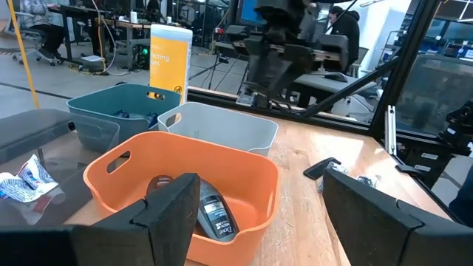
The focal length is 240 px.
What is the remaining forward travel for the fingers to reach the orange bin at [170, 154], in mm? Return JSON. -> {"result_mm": 228}
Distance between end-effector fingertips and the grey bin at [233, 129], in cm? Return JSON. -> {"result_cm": 39.5}
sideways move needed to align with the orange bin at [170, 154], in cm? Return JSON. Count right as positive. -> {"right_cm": -11.2}
